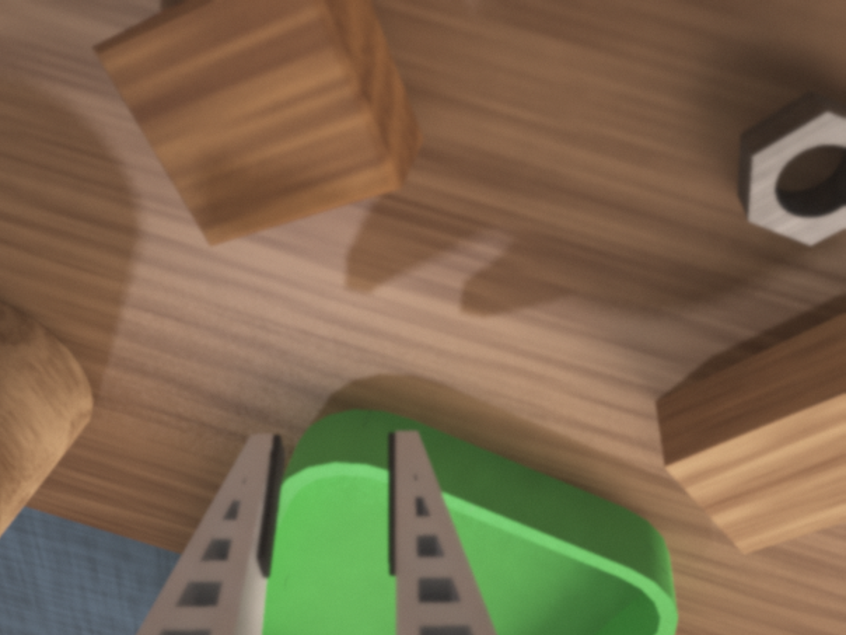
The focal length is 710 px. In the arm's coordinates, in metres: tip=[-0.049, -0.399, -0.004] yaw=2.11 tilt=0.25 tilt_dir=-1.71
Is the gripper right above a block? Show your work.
Block: pixel (266, 107)
Where the gripper would land: (367, 356)
Offset right in the image: about -0.007 m
Offset up in the image: about 0.064 m
Image right, in the arm's axes = (cos(yaw), sin(yaw)) = (cos(2.11), sin(2.11)) = (-0.513, 0.858)
Image up, in the arm's axes = (-sin(yaw), cos(yaw)) = (-0.858, -0.513)
Move = offset right * image right + offset up * image up = -0.007 * (-0.513, 0.858) + 0.064 * (-0.858, -0.513) = (-0.051, -0.039) m
New position = tip + move = (-0.049, -0.399) + (-0.051, -0.039) = (-0.100, -0.438) m
Length of the move = sqrt((-0.051)^2 + (-0.039)^2) = 0.064 m
Lined up (within 0.02 m)? 0.064 >= 0.02, so no
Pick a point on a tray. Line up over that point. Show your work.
Tray: pixel (514, 575)
Where the gripper would land: (367, 356)
Offset right in the image: about 0.038 m
Offset up in the image: about -0.068 m
Image right, in the arm's axes = (cos(yaw), sin(yaw)) = (cos(2.11), sin(2.11)) = (-0.513, 0.858)
Image up, in the arm's axes = (-sin(yaw), cos(yaw)) = (-0.858, -0.513)
Move = offset right * image right + offset up * image up = 0.038 * (-0.513, 0.858) + (-0.068) * (-0.858, -0.513) = (0.039, 0.067) m
New position = tip + move = (-0.049, -0.399) + (0.039, 0.067) = (-0.010, -0.332) m
Length of the move = sqrt(0.039^2 + 0.067^2) = 0.078 m
Lined up before moving (within 0.02 m)? 0.078 >= 0.02, so no
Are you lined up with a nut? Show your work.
Nut: pixel (772, 152)
Where the gripper would land: (367, 356)
Offset right in the image: about 0.068 m
Offset up in the image: about 0.056 m
Image right, in the arm's axes = (cos(yaw), sin(yaw)) = (cos(2.11), sin(2.11)) = (-0.513, 0.858)
Image up, in the arm's axes = (-sin(yaw), cos(yaw)) = (-0.858, -0.513)
Move = offset right * image right + offset up * image up = 0.068 * (-0.513, 0.858) + 0.056 * (-0.858, -0.513) = (-0.083, 0.030) m
New position = tip + move = (-0.049, -0.399) + (-0.083, 0.030) = (-0.132, -0.369) m
Length of the move = sqrt((-0.083)^2 + 0.030^2) = 0.088 m
Lined up (within 0.02 m)? 0.088 >= 0.02, so no
